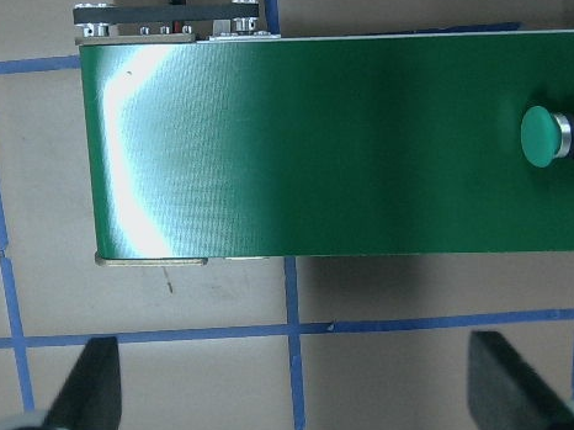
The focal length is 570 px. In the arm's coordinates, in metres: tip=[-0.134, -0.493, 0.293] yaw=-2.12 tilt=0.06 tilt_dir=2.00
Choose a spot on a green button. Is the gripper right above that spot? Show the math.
Green button: pixel (541, 133)
Where the gripper would land: (276, 173)
Error right in the image ≈ 0.164 m
Error up in the image ≈ 0.028 m
Image right, in the arm's axes = (cos(yaw), sin(yaw)) = (cos(-2.12), sin(-2.12)) = (-0.522, -0.853)
Image up, in the arm's axes = (-sin(yaw), cos(yaw)) = (0.853, -0.522)
Move = error right * image right + error up * image up = 0.164 * (-0.522, -0.853) + 0.028 * (0.853, -0.522) = (-0.062, -0.155) m
Target = tip + move = (-0.134, -0.493) + (-0.062, -0.155) = (-0.196, -0.648) m
Length of the move = sqrt((-0.062)^2 + (-0.155)^2) = 0.167 m
Lined up (within 0.02 m)? 0.167 >= 0.02, so no
